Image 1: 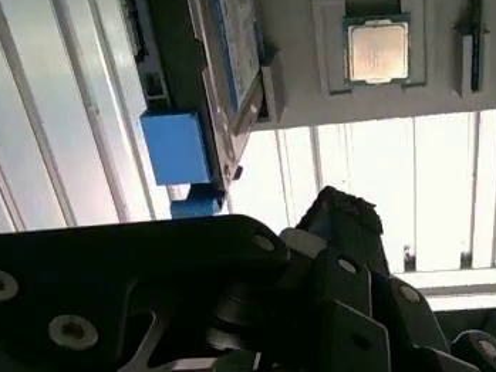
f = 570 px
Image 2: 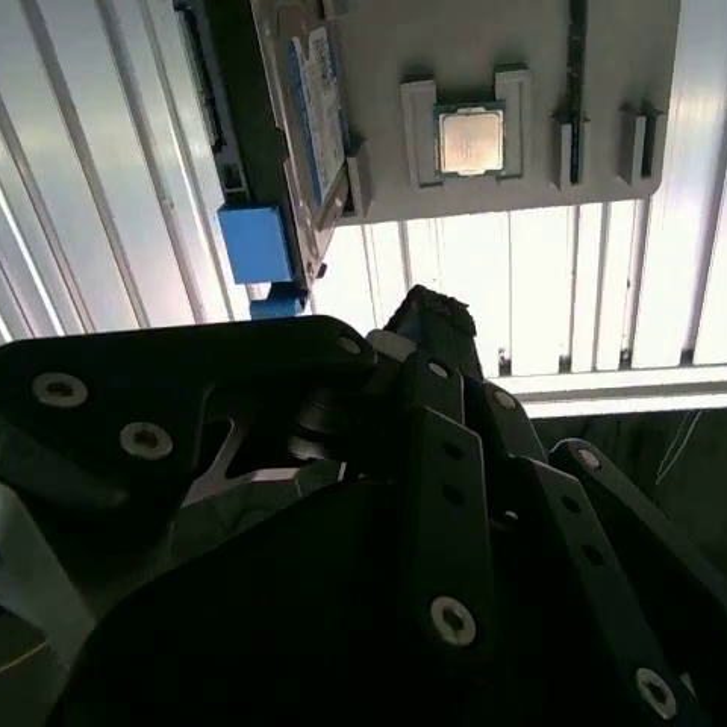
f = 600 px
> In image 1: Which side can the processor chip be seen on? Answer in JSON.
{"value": "right"}
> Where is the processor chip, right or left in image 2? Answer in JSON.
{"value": "right"}
